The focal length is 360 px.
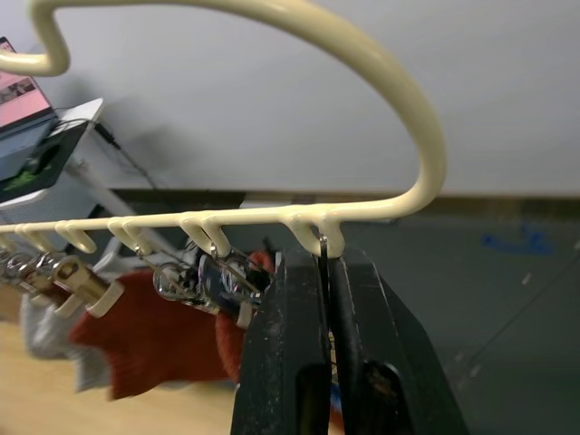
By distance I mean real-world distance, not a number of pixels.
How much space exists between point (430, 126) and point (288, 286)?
0.143 ft

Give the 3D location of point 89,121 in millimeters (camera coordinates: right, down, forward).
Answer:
(-550, -254, 962)

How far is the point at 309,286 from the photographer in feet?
0.240

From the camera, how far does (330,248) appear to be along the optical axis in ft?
0.289

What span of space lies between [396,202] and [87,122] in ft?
3.554

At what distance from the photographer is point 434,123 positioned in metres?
0.071

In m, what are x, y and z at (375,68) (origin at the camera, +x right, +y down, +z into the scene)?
(0.017, -0.029, 0.071)

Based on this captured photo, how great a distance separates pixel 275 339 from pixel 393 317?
0.074 feet

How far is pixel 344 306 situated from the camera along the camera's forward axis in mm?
71

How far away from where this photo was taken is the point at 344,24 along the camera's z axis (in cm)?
7.0

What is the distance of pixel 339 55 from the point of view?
0.073m

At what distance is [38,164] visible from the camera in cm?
93.5

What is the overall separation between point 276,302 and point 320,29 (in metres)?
0.055

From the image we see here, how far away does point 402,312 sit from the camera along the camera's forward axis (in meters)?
0.068

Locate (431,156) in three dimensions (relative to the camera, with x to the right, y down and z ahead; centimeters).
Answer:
(2.9, -1.2, 7.2)

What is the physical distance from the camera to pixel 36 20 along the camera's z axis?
6.9 cm

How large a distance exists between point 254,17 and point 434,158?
4.8 centimetres

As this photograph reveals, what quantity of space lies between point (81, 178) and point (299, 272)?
3.526 ft
